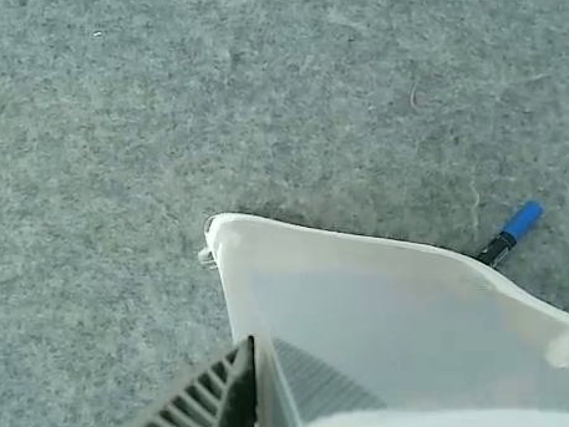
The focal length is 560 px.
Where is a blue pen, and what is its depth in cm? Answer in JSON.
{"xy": [521, 223], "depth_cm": 28.6}
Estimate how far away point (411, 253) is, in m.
0.270
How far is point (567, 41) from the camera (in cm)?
31.1
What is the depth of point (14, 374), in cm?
26.9
